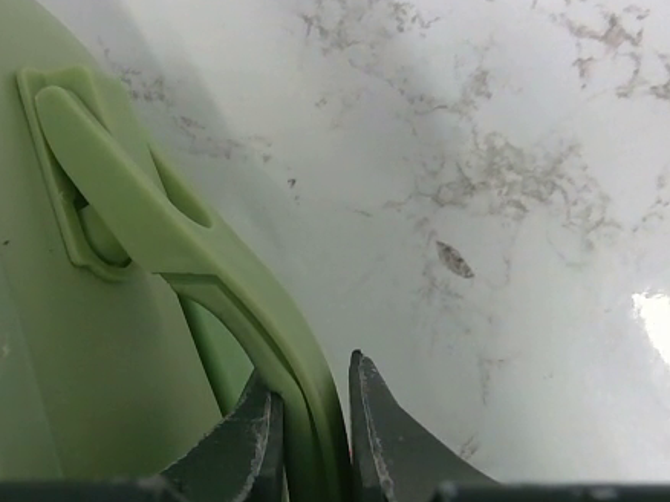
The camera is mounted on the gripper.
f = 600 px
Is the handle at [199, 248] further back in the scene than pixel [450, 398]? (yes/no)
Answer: No
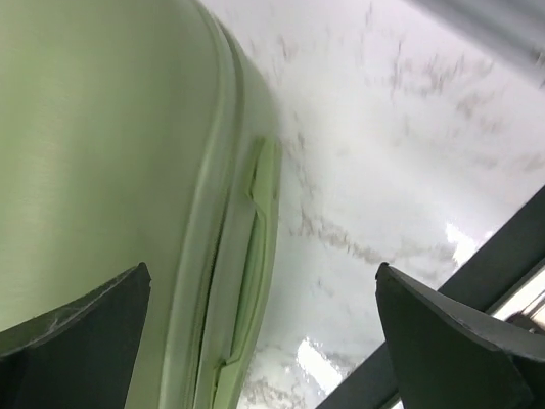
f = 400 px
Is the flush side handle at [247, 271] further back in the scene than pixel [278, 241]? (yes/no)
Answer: No
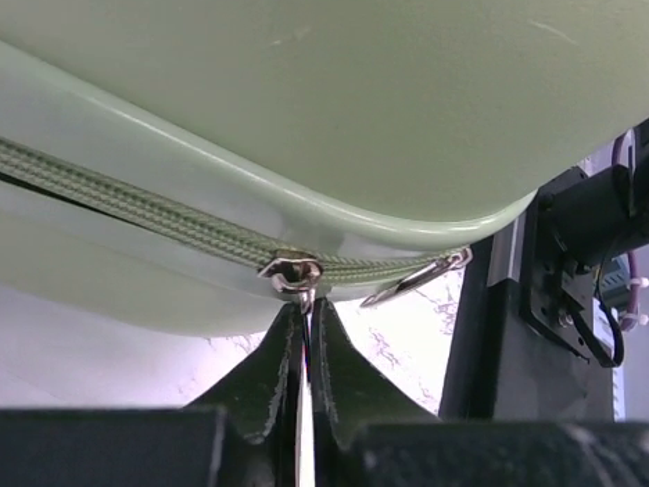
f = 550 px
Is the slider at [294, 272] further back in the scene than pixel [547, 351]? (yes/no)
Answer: No
